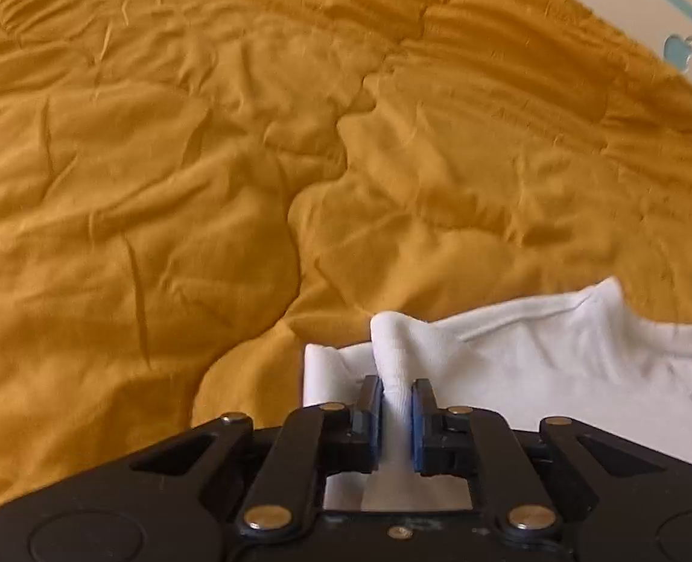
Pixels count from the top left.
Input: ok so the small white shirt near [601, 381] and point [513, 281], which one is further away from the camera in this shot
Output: point [513, 281]
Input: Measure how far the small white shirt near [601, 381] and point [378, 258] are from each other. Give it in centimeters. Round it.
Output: around 13 cm
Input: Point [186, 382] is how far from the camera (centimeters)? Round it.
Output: around 14 cm
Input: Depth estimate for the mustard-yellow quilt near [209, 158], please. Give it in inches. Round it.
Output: around 8 in
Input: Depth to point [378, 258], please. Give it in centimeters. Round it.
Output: around 22 cm
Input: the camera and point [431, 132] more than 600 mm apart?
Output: no
